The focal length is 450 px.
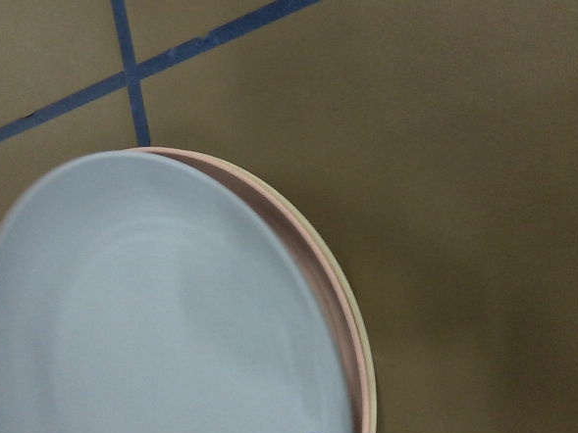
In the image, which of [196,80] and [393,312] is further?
[196,80]

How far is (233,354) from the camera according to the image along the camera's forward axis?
8.66 inches

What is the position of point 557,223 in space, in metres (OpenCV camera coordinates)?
(0.111, 0.003, 0.184)

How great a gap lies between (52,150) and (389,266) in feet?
0.769

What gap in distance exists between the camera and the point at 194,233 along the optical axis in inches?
8.98

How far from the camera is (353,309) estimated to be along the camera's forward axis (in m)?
0.196

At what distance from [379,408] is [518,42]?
17.4cm

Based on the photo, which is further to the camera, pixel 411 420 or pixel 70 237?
pixel 70 237

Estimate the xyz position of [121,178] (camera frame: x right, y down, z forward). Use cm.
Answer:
(-8.5, -1.9, 23.3)

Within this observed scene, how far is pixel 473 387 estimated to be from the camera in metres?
0.197

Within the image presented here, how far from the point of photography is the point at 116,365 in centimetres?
24.3

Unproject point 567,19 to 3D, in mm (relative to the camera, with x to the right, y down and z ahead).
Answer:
(114, -81, 182)

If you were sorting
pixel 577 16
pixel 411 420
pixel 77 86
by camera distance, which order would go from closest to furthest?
pixel 577 16
pixel 411 420
pixel 77 86

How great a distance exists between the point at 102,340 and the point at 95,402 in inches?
1.34

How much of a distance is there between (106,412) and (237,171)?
0.495 feet

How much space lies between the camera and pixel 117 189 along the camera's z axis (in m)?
0.236

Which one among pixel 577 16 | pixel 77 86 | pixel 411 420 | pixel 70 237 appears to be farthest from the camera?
pixel 77 86

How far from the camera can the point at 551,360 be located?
185 mm

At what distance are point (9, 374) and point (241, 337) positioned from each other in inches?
5.60

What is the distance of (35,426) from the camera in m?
0.253

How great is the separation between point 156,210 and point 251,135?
63 millimetres

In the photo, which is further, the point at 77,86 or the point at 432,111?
the point at 77,86

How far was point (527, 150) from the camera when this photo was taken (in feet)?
0.618
